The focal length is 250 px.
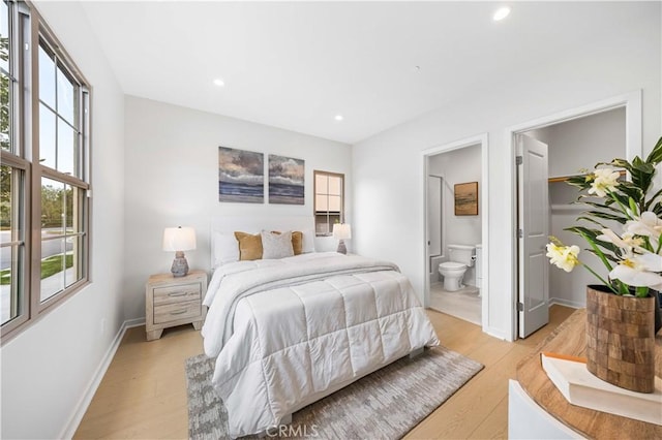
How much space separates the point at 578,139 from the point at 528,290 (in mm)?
2288

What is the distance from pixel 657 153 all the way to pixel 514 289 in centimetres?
191

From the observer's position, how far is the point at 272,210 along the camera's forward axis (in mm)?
3768

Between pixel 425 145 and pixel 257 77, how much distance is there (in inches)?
86.5

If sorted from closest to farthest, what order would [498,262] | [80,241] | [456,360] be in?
1. [80,241]
2. [456,360]
3. [498,262]

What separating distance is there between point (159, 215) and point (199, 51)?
1.89m

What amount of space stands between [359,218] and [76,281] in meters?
3.63

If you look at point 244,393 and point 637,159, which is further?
point 244,393

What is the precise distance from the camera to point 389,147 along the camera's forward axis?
3.90 meters

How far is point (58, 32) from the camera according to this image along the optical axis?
1.44 metres

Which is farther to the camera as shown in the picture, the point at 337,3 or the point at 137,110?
the point at 137,110

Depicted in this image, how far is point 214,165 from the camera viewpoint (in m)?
3.33

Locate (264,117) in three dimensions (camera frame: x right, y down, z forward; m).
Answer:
(-0.92, -1.41, 3.44)

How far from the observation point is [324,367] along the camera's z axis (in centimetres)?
166

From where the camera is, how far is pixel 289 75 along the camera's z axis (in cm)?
247

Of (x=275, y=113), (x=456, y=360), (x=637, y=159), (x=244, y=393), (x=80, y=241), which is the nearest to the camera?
(x=637, y=159)

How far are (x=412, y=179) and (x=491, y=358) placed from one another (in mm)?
2254

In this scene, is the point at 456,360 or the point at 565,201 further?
the point at 565,201

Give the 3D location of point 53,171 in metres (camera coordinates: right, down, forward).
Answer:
(-1.56, -0.27, 1.41)

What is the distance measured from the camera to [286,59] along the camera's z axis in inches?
87.0

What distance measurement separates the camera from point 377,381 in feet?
6.24

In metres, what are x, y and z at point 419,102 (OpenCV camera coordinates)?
(1.07, -1.42, 3.03)

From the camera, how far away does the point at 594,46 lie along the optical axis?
1.99 meters
